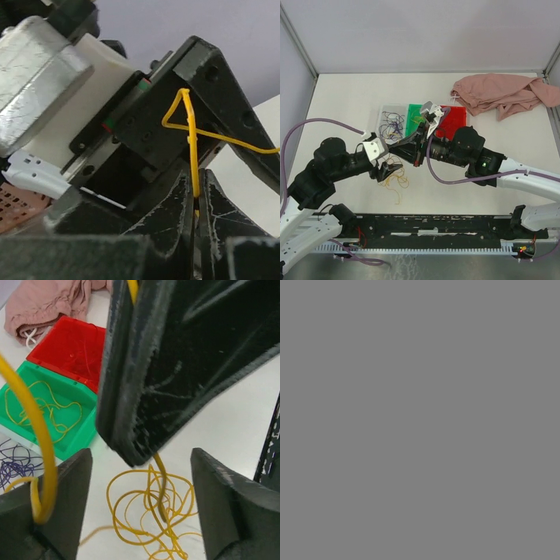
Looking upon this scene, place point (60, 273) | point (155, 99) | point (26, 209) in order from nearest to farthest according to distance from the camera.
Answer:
point (60, 273) < point (155, 99) < point (26, 209)

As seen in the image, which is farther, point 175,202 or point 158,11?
point 158,11

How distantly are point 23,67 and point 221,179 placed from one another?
53.0cm

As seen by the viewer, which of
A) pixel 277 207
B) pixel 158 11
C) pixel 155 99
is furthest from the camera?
pixel 158 11

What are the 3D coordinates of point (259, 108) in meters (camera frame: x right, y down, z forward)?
(0.243, -0.065, 0.667)

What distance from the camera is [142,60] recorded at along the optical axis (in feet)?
2.166

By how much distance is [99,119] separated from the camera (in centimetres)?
16.6

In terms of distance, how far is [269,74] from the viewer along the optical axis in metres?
0.682

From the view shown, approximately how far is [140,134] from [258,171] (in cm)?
6.8

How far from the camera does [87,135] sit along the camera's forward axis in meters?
0.169

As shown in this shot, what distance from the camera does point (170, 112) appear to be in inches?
6.52

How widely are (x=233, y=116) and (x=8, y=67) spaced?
9.7 centimetres

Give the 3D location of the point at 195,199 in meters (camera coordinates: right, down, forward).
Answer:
(0.018, 0.019, 0.106)

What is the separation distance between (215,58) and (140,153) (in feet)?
0.193

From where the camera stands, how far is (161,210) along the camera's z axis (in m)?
0.097

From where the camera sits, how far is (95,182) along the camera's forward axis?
0.588ft

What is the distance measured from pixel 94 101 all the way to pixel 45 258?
0.429 ft

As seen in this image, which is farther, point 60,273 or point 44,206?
point 44,206

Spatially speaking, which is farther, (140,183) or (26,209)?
(26,209)

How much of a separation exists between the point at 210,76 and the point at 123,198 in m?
0.082

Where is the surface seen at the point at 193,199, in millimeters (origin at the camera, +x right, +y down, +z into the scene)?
(17, 18, 106)

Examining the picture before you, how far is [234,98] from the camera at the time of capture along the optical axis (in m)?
0.158

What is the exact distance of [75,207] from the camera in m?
0.153
